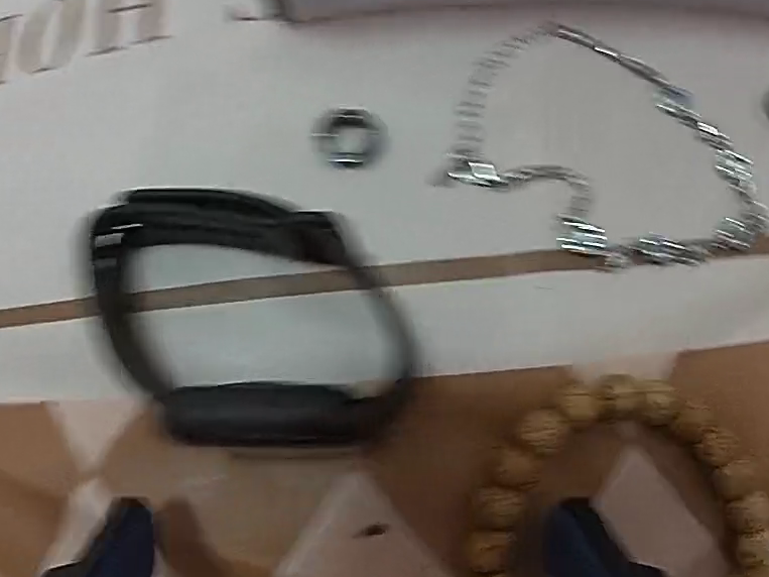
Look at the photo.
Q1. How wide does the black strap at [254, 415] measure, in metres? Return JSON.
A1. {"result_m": 0.068}

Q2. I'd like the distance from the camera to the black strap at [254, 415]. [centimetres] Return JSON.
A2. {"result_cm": 10.8}

